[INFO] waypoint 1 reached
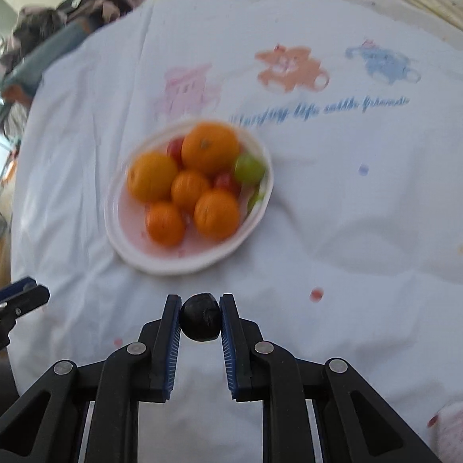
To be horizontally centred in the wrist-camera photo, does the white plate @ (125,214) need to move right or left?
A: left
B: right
B
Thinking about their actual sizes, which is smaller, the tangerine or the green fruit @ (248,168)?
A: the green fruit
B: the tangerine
A
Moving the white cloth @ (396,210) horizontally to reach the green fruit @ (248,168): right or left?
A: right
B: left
B
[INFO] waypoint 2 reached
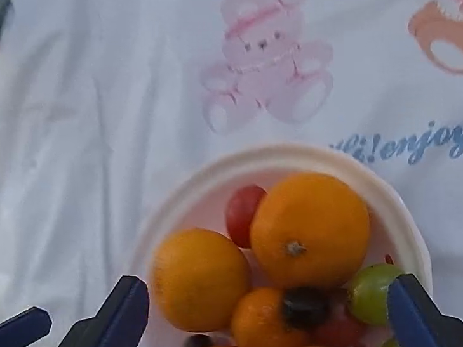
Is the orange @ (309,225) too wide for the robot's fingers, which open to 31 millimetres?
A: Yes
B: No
A
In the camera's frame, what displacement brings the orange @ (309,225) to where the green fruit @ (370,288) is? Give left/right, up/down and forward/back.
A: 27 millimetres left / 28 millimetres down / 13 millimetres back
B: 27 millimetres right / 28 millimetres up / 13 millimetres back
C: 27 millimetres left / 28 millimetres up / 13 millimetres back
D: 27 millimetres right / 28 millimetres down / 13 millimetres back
D
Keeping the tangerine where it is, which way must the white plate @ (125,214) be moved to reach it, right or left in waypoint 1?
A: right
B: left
A
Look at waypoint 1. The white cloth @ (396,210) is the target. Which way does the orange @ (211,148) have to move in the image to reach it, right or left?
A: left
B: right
B
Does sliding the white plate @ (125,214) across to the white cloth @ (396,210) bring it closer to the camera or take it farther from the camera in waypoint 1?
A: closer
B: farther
A
